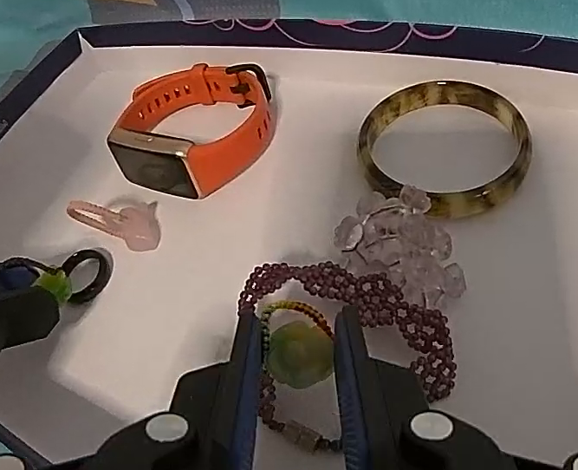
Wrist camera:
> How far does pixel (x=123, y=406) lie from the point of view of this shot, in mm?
Depth: 153 millimetres.
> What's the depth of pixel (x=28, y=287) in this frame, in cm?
15 centimetres from the camera.
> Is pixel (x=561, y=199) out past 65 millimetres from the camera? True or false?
true
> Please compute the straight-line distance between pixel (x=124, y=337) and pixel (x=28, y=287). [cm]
Estimated: 4 centimetres.
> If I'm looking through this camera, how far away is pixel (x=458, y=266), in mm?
About 145 millimetres.
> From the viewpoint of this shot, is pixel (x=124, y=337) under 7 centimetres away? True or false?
false
